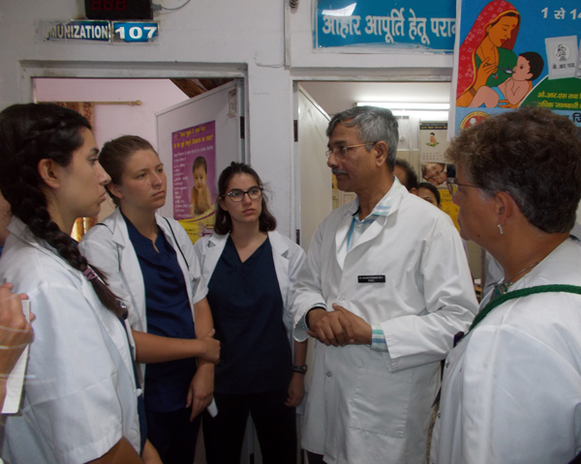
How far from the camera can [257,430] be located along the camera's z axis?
1.73 meters

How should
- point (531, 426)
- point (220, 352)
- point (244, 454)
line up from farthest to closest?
point (244, 454), point (220, 352), point (531, 426)

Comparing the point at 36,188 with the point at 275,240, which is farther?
the point at 275,240

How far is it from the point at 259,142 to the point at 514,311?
5.35ft

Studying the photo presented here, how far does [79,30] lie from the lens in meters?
1.97

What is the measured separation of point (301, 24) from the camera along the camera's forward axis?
2.04 metres

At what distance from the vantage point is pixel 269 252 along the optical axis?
1813 millimetres

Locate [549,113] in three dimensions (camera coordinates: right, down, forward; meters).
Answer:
(0.57, -0.26, 0.82)

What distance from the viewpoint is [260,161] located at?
6.83ft

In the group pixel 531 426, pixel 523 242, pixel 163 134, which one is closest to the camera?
pixel 531 426

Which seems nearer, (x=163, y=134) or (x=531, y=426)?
(x=531, y=426)

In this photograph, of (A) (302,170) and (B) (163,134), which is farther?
(B) (163,134)

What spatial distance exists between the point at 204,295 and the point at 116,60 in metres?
1.38

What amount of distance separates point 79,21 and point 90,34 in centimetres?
8

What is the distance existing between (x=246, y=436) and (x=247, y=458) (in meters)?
0.12

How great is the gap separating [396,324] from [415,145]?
3697mm

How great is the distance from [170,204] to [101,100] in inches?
101

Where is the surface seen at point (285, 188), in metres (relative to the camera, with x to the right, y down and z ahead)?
(-0.03, -0.25, 2.10)

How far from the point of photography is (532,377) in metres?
0.65

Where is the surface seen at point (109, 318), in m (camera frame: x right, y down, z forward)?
(-0.49, 0.23, 1.00)

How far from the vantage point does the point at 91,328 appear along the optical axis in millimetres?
819

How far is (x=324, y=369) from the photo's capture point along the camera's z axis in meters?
1.49

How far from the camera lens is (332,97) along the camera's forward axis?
4.06m
